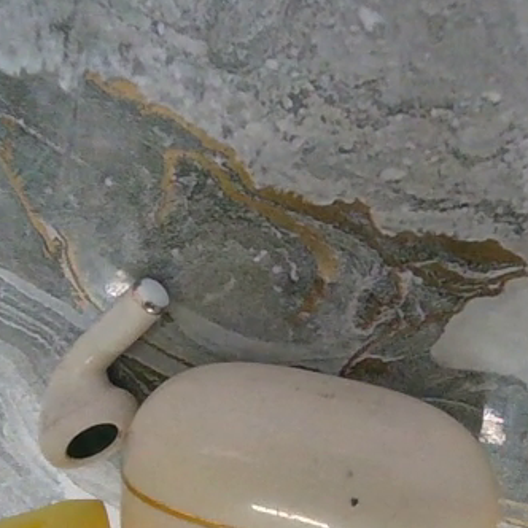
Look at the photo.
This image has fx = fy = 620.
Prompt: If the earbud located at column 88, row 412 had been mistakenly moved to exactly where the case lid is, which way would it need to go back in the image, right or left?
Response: left

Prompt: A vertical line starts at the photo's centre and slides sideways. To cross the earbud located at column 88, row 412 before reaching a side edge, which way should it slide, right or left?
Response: left

